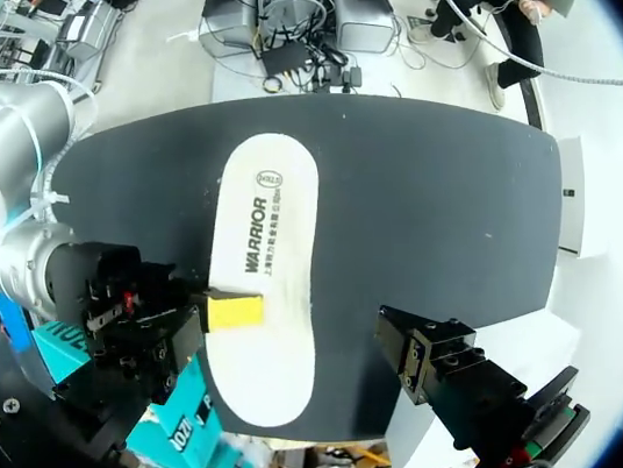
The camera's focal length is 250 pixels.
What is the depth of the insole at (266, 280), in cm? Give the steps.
Real span ≈ 6.9 cm
Edges: (209, 279), (309, 281)
Span in the image = sqrt((309 - 209)^2 + (281 - 279)^2) = 100 px
Depth = focal length * real span / span in the image = 250 * 6.9 / 100 = 17.2 cm
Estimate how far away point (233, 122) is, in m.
0.330
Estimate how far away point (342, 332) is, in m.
0.351
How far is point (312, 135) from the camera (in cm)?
31.9
